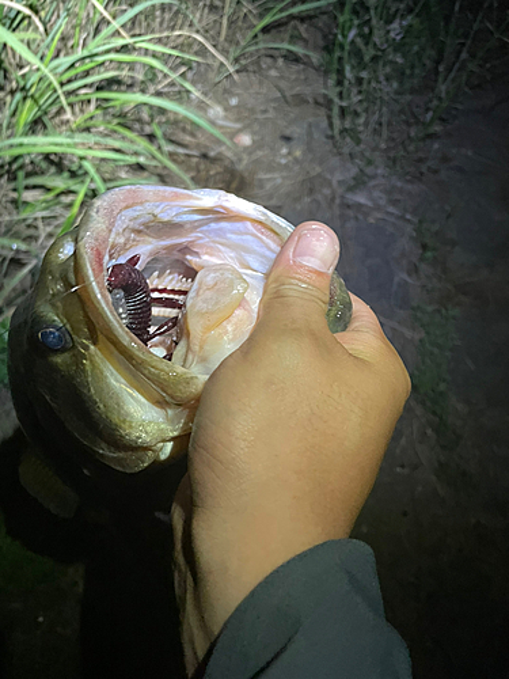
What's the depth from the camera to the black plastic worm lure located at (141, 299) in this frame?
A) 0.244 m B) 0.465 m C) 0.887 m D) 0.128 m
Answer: A) 0.244 m
